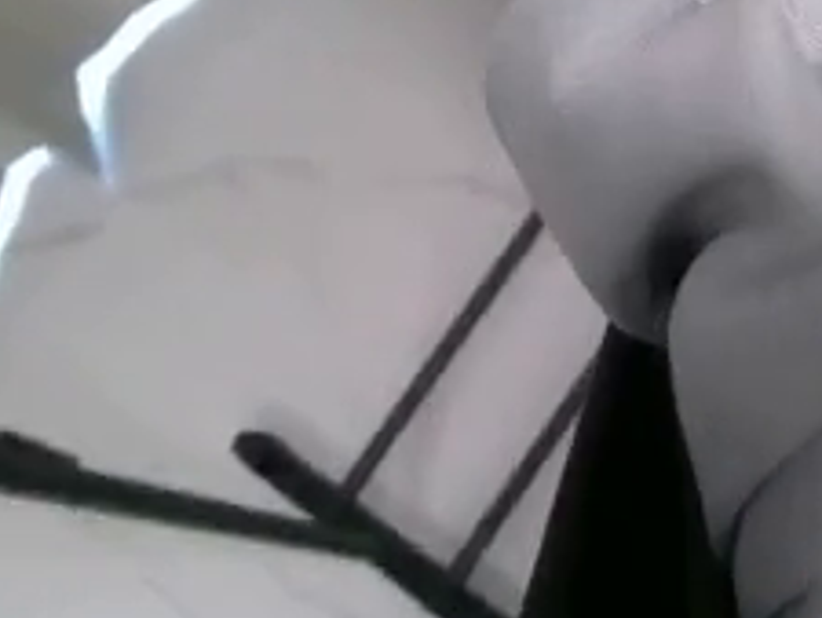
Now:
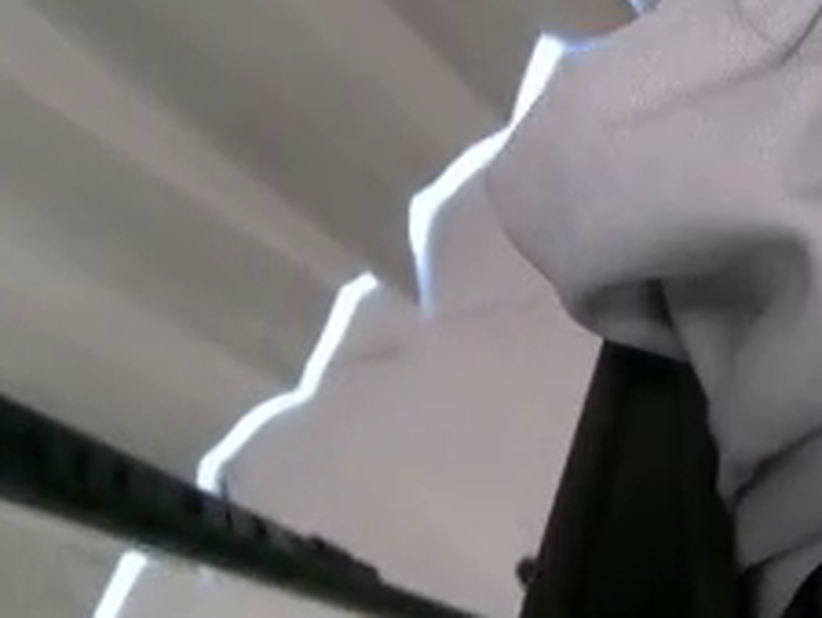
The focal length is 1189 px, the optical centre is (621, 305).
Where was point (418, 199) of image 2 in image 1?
[87, 66]
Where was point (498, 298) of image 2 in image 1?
[189, 169]
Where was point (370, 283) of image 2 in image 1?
[43, 159]
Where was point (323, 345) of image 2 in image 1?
out of view
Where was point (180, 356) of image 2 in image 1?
out of view
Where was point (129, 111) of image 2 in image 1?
out of view
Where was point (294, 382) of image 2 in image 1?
out of view
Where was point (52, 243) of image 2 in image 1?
out of view
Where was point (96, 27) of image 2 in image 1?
out of view
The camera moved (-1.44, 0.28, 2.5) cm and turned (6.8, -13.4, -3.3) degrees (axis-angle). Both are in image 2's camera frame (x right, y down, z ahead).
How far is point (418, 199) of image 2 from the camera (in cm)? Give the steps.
In image 1: (87, 66)
Lens distortion: small
With the camera's turn undone = (87, 66) rotated by (-6.8, 13.4, 3.3) degrees = (410, 202)
Shift in x = 410 − 418 = -8 px, too small to triangulate
Depth ≈ 148.6 cm
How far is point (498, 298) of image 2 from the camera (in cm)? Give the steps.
In image 1: (189, 169)
Lens distortion: small
With the camera's turn undone = (189, 169) rotated by (-6.8, 13.4, 3.3) degrees = (490, 299)
Shift in x = 490 − 498 = -8 px, too small to triangulate
Depth ≈ 142.4 cm
